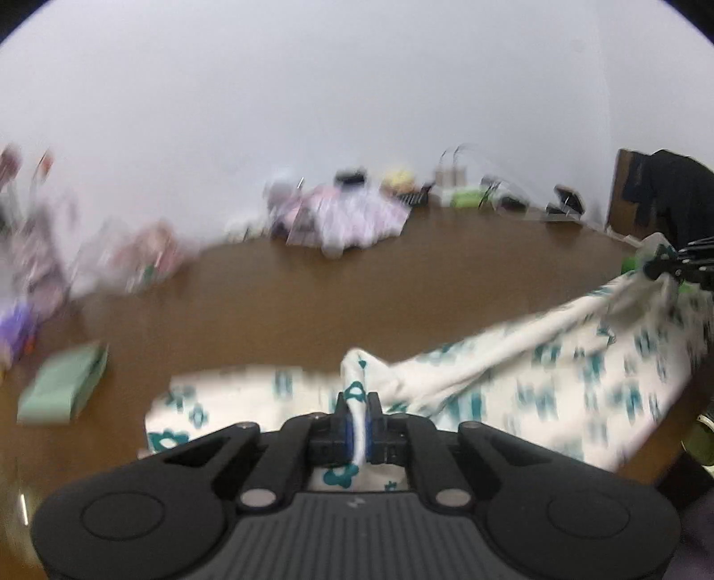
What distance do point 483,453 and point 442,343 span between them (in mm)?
231

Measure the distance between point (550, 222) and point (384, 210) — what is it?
34.4 cm

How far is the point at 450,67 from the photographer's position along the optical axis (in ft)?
2.18

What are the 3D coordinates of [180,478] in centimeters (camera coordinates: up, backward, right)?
(-3.6, -6.1, -4.0)

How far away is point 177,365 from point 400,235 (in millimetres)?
419

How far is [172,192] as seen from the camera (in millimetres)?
648

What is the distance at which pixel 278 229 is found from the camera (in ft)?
2.12

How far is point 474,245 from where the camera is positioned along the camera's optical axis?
0.50m

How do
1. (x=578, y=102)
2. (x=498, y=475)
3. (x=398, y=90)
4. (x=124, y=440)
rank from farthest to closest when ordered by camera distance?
(x=578, y=102) → (x=398, y=90) → (x=124, y=440) → (x=498, y=475)

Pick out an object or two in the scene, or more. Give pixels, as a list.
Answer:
- folded green cloth (62, 383)
- flowery garment (512, 374)

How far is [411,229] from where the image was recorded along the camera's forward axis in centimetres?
59.3

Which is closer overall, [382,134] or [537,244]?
[537,244]

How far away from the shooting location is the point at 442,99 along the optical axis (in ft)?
2.33

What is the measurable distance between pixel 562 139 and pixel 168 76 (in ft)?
3.91

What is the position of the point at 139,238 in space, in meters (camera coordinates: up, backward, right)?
(0.161, -0.537, -0.433)

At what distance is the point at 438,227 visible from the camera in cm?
59.2

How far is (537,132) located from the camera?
817mm

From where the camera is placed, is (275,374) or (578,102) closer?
(275,374)
